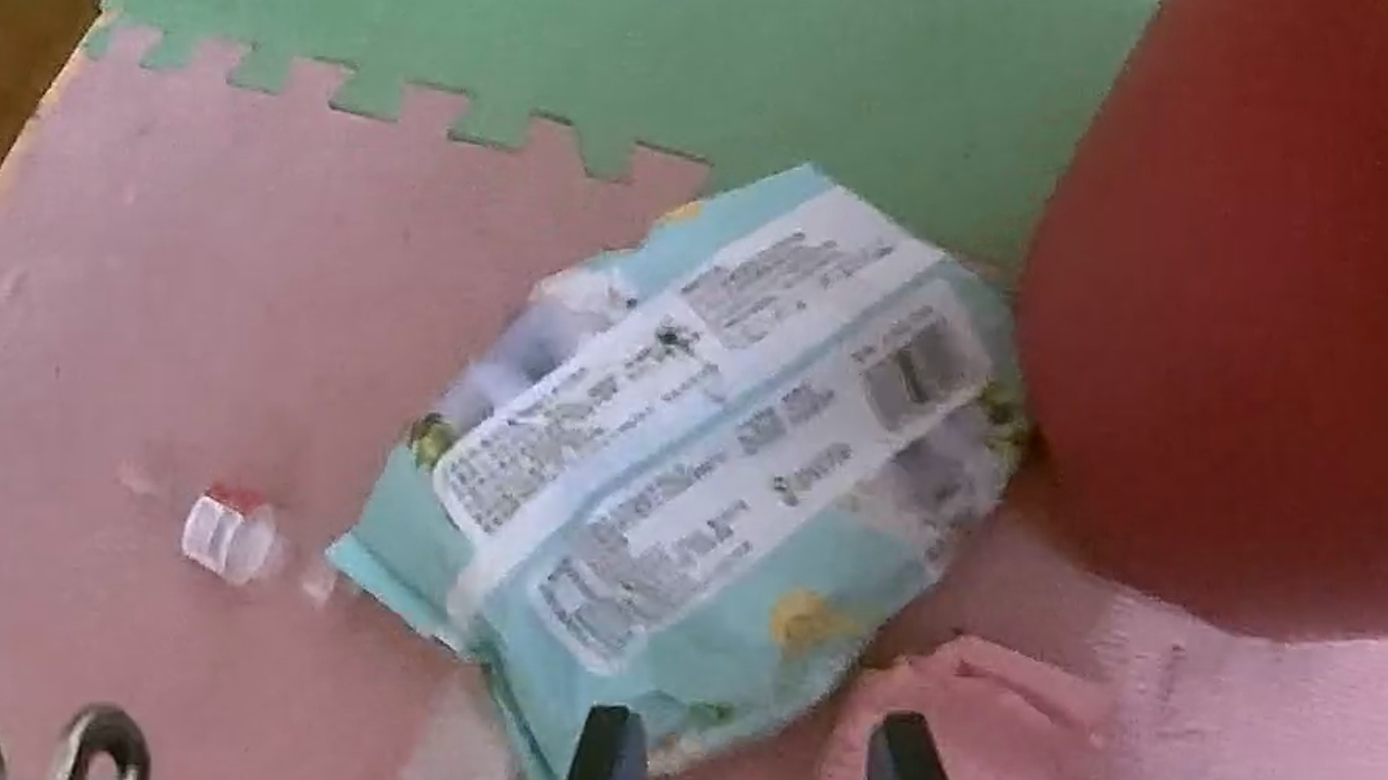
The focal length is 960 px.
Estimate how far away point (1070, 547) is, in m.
0.313
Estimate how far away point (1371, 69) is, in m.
0.113
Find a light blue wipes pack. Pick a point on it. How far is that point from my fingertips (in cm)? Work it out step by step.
Where the fingertips would meet: pixel (744, 740), depth ≈ 13.1 cm
Light blue wipes pack: pixel (748, 430), depth ≈ 26.7 cm
Forward = object depth − fingertip depth = 26.7 − 13.1 = 13.6 cm
Right of the fingertips ≈ 0.1 cm
Down from the fingertips ≈ -5.2 cm
Straight-line distance = √(forward² + right² + down²) = √(13.6² + 0.1² + (-5.2)²) = 14.6 cm
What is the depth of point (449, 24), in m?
0.349
